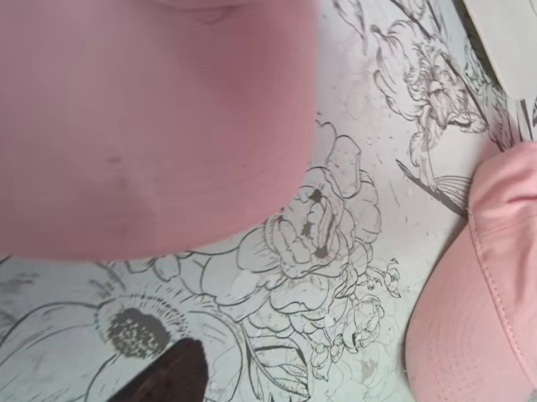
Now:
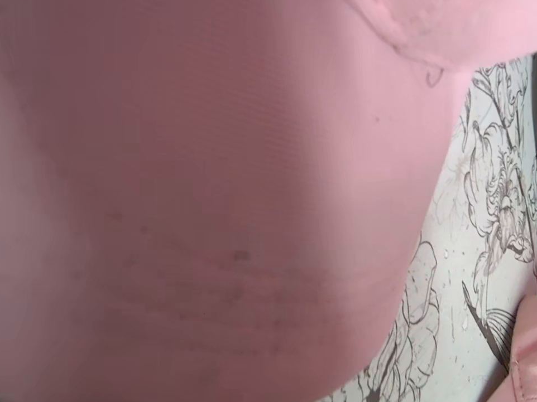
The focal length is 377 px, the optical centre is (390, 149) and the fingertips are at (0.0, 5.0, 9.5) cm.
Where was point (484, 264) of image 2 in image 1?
[421, 142]
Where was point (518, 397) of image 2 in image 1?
[474, 237]
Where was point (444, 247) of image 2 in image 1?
[366, 136]
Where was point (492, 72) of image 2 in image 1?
out of view
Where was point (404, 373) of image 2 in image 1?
[349, 233]
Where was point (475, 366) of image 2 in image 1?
[431, 222]
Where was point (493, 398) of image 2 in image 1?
[455, 243]
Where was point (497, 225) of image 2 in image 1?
[428, 107]
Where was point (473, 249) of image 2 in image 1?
[403, 132]
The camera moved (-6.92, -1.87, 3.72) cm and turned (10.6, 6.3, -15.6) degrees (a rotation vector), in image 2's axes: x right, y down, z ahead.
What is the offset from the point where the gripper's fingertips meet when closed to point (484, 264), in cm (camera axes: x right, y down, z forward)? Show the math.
Match in image 1: (421, 142)
Lens distortion: small
With the camera's turn undone = (421, 142) rotated by (-10.6, -6.3, 15.6) degrees = (371, 215)
Shift in x = 371 - 484 = -113 px
Pixels from centre = 371 - 390 = -19 px
Depth = (focal length × move right - pixels from centre × move ahead) / shift = (377 × (-6.92) - (-19) × 3.72) / (-113) = (-2608.84 - (-70.68)) / (-113) = -2538.16 / (-113) = 22.5 cm
Right of the camera ≈ 5.7 cm
Down from the camera ≈ 6.5 cm
From the fingertips = (right, down, depth) - fingertips = (5.7, 6.5, 22.5) - (0.0, 5.0, 9.5) = (5.7, 1.5, 13.0) cm
Between the fingers? no
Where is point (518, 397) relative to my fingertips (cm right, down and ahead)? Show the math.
Match in image 1: (474, 237)
Lens distortion: small
With the camera's turn undone = (474, 237) rotated by (-10.6, -6.3, 15.6) degrees = (398, 327)
Shift in x = 398 - 518 = -120 px
Pixels from centre = 398 - 390 = 8 px
Depth = (focal length × move right - pixels from centre × move ahead) / shift = (377 × (-6.92) - 8 × 3.72) / (-120) = (-2608.84 - 29.76) / (-120) = -2638.6 / (-120) = 22.0 cm
Right of the camera ≈ 7.6 cm
Down from the camera ≈ 13.7 cm
From the fingertips = (right, down, depth) - fingertips = (7.6, 13.7, 22.0) - (0.0, 5.0, 9.5) = (7.6, 8.7, 12.5) cm
Between the fingers? no
